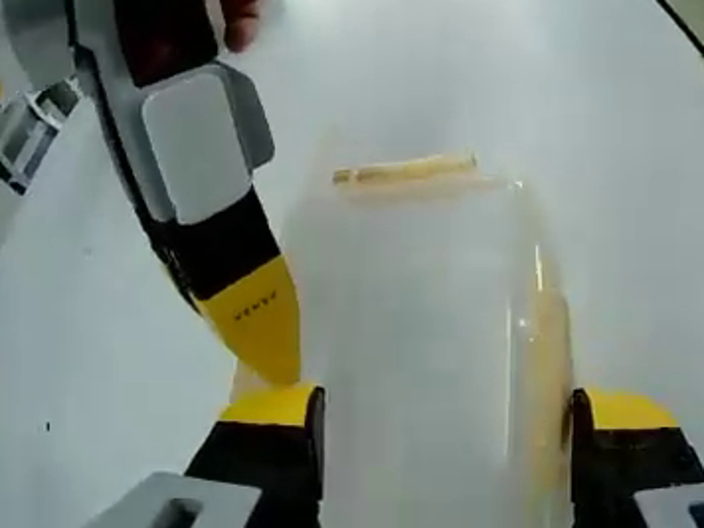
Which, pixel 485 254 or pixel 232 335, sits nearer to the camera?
pixel 232 335

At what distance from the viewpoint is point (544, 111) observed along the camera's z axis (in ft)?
0.772

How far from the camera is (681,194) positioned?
0.171m

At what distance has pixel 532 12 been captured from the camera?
0.929 feet

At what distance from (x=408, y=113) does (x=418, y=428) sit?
21.3 cm

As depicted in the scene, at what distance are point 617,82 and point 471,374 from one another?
212 mm

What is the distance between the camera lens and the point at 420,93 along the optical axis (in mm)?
294

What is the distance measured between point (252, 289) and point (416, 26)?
1.083 ft

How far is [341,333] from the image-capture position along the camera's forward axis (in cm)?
23.8

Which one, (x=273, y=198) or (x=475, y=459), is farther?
(x=273, y=198)

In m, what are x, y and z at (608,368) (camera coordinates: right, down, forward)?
(0.112, 0.053, 0.161)

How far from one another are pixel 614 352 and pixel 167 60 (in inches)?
7.96

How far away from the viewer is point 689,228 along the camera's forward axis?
163mm

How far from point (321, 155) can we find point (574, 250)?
197 millimetres

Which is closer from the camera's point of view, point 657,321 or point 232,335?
point 232,335

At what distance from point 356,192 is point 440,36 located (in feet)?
0.554

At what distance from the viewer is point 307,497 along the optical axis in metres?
0.081

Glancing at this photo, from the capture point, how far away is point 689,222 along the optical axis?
16.4 cm

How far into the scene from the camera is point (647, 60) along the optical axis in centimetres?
21.2

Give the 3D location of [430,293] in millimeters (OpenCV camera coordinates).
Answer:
(41, 16, 222)

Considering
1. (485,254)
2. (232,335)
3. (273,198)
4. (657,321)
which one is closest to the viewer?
(232,335)

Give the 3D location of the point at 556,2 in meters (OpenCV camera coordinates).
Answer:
(0.168, -0.224, 0.277)

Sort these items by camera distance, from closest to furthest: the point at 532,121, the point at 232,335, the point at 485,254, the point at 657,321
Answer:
the point at 232,335 < the point at 657,321 < the point at 485,254 < the point at 532,121
